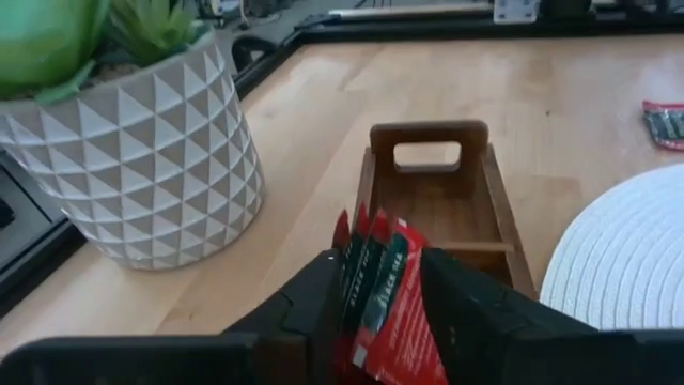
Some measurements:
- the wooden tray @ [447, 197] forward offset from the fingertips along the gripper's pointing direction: 125 mm.
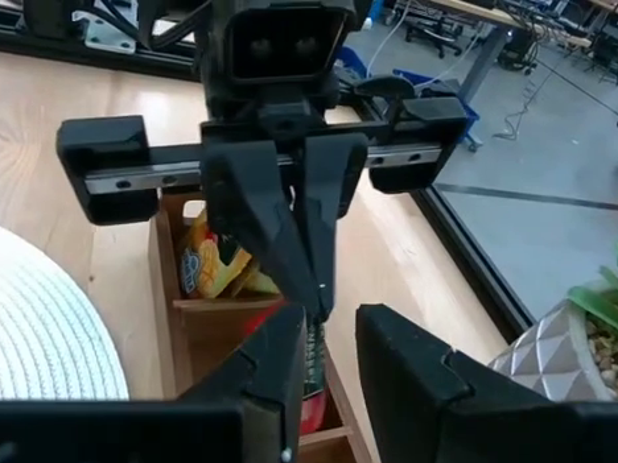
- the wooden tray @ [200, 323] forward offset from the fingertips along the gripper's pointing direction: 99 mm.
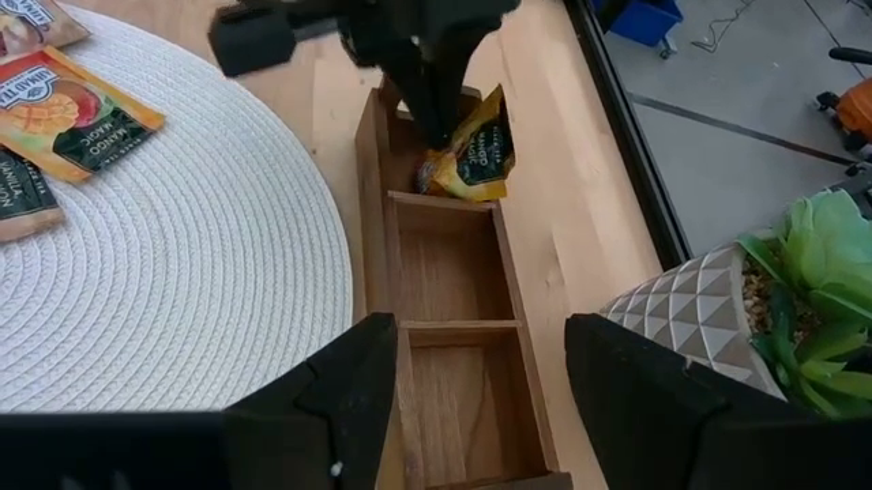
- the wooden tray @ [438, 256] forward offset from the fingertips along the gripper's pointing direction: 175 mm.
